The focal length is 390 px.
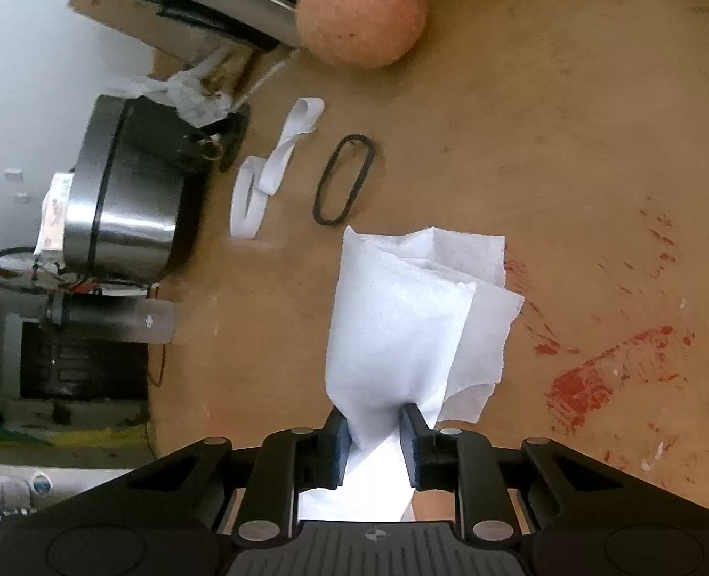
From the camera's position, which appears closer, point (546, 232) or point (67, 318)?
point (546, 232)

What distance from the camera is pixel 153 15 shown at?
18.91 inches

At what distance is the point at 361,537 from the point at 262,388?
261 millimetres

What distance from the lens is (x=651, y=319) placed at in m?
0.092

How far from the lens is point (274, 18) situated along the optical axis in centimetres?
23.0

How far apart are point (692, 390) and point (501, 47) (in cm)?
15.6

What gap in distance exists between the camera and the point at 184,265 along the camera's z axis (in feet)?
1.898

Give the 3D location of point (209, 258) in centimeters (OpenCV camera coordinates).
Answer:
(-17.6, -3.7, 46.0)

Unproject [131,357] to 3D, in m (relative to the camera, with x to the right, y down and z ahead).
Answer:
(-2.628, 0.767, 4.100)

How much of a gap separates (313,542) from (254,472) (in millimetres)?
24

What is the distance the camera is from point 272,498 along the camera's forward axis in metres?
0.062

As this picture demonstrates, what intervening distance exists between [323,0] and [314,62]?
0.155 meters

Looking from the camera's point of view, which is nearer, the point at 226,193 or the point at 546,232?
the point at 546,232

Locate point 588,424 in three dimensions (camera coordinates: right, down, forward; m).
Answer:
(0.073, 0.041, 0.103)

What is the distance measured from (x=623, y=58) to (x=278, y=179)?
25.9 cm

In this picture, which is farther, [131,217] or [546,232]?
[131,217]

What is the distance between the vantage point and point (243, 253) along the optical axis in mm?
360

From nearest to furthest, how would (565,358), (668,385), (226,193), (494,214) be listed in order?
(668,385), (565,358), (494,214), (226,193)

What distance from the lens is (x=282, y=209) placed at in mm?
304

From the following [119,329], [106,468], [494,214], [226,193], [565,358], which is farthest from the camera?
[106,468]

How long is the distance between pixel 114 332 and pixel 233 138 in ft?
1.177

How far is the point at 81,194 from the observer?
41.6 centimetres

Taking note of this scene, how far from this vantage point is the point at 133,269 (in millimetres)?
516
